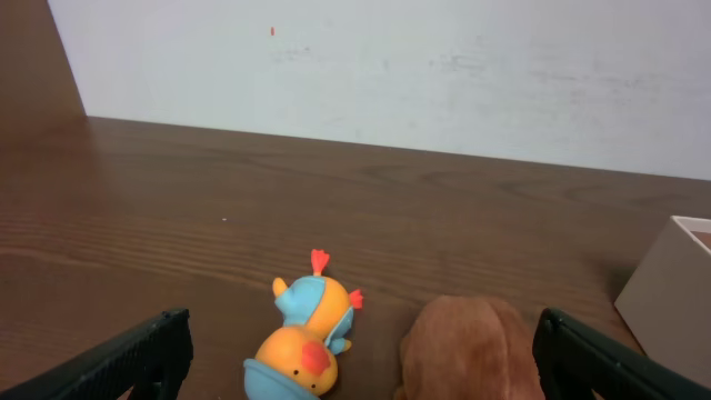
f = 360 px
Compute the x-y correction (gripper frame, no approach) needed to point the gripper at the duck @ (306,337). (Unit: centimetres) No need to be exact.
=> Go 3 centimetres left and 11 centimetres down.
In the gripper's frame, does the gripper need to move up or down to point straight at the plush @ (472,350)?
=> Move the gripper down.
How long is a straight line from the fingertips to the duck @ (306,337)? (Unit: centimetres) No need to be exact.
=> Looks like 15 centimetres.
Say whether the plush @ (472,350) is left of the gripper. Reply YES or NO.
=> NO
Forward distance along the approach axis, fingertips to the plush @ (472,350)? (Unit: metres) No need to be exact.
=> 0.06 metres.
